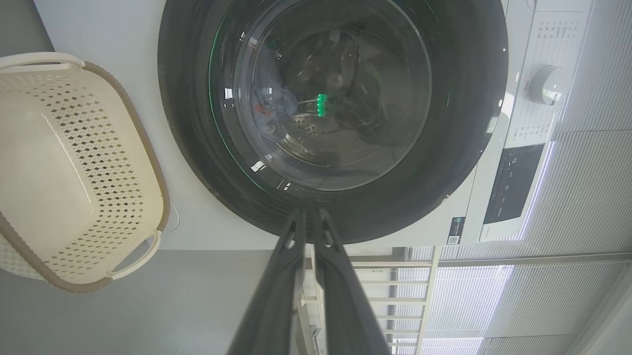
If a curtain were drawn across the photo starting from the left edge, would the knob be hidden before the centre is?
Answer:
no
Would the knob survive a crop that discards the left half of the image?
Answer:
yes
